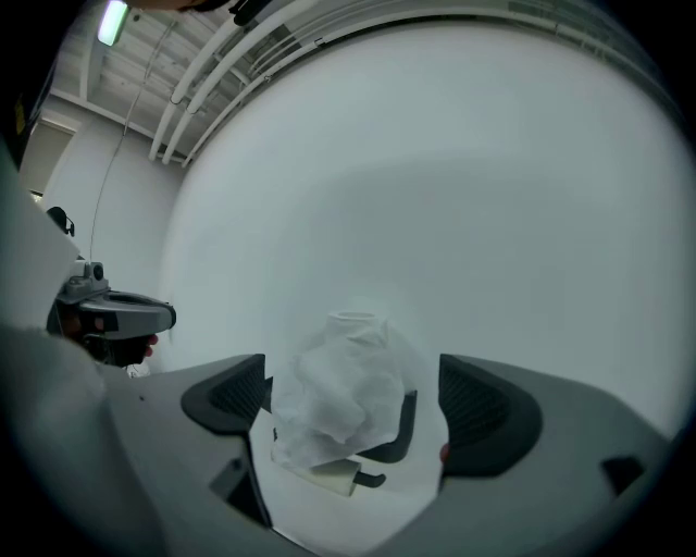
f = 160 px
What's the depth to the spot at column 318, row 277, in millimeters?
I'd say 232 millimeters.

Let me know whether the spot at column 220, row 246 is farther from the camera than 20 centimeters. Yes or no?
Yes

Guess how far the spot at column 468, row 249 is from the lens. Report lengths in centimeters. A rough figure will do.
I'd estimate 16 centimeters.

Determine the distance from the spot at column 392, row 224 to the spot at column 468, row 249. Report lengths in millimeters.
Straight line: 94 millimeters.

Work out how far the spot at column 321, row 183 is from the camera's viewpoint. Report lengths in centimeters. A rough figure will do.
26 centimeters or so.

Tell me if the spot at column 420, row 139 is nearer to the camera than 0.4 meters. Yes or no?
Yes

